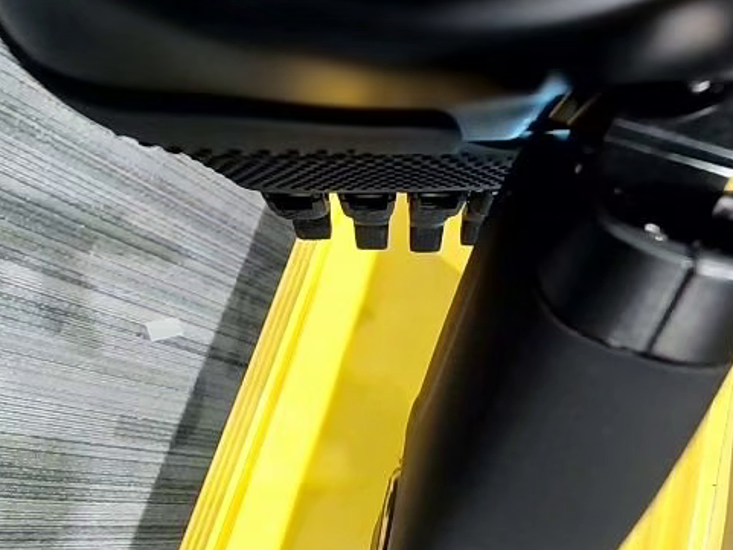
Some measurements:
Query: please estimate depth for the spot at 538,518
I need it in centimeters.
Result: 6.8 cm
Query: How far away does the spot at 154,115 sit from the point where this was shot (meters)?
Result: 0.060 m
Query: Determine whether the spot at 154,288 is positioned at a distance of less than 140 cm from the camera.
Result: yes
